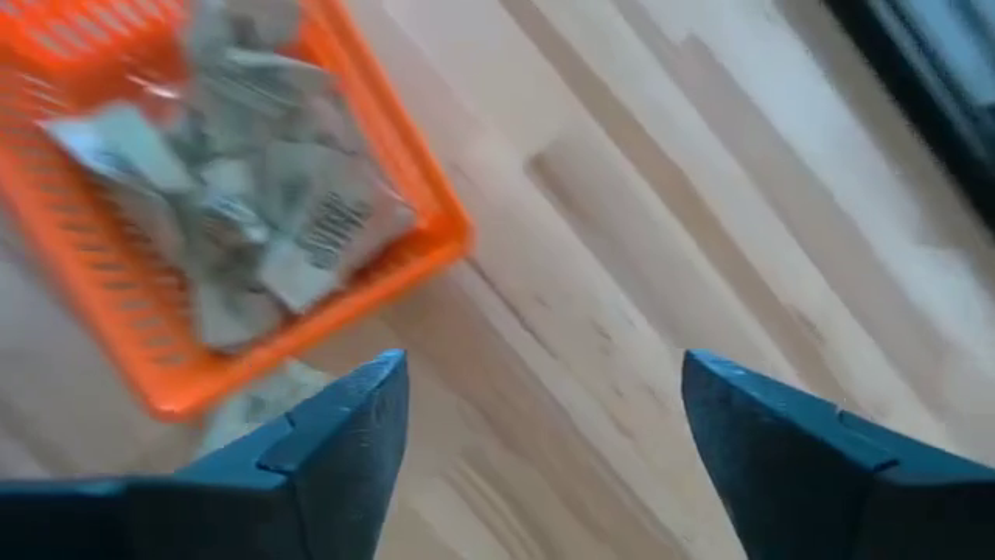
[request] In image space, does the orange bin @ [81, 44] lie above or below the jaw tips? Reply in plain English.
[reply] The orange bin @ [81, 44] appears above the jaw tips in the camera image.
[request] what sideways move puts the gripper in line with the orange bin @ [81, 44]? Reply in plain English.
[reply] Lining my fingers up with the orange bin takes a sideways move of 16.9 cm to the left.
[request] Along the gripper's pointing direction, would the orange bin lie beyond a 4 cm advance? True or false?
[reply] True
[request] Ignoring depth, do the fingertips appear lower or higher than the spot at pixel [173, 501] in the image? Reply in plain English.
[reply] The fingertips are higher in the image.
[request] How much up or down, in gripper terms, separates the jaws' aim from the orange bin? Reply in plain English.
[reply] For the arm to point straight at the orange bin, its up/down shift in the gripper's own frame is 7.3 cm up.
